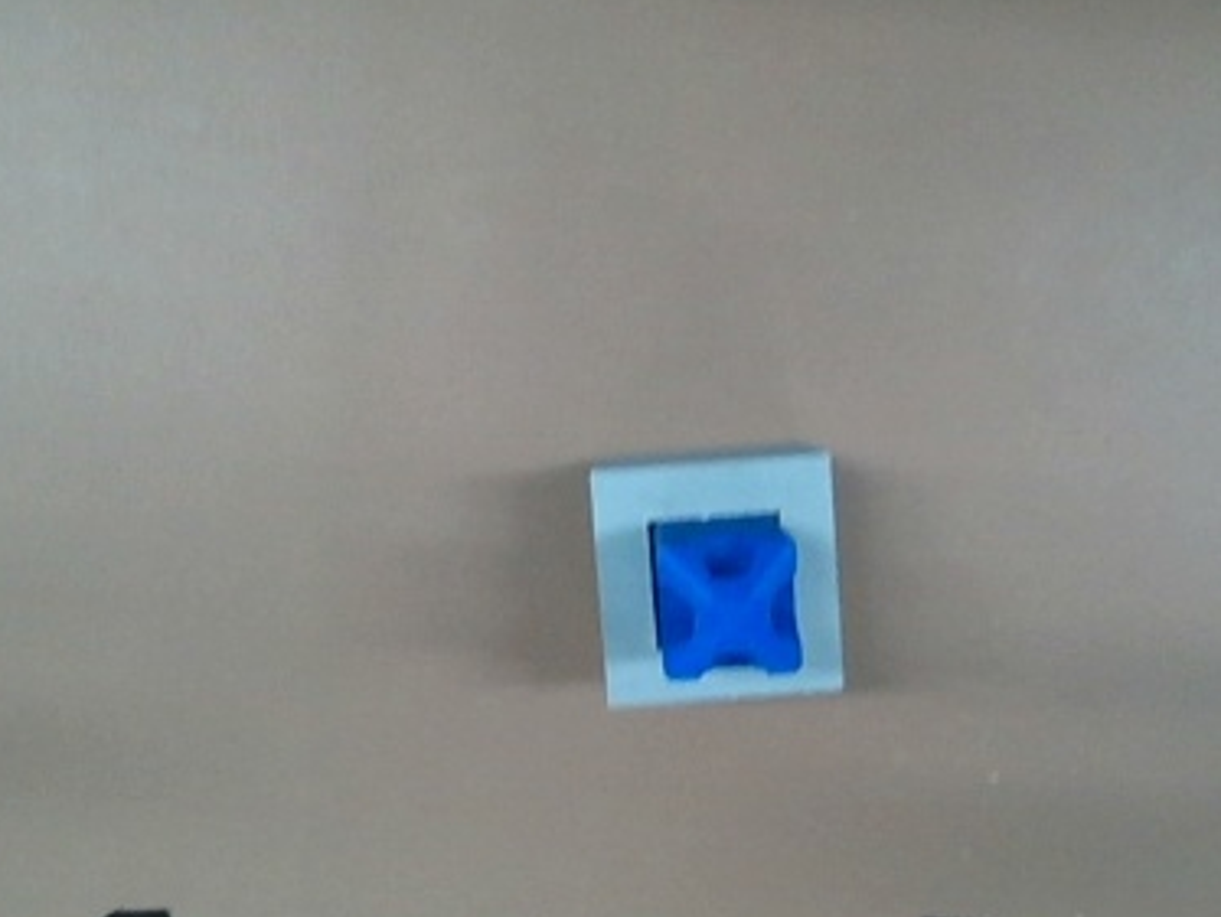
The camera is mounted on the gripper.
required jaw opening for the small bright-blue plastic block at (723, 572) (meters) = 0.043
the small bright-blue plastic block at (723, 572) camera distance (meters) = 0.407
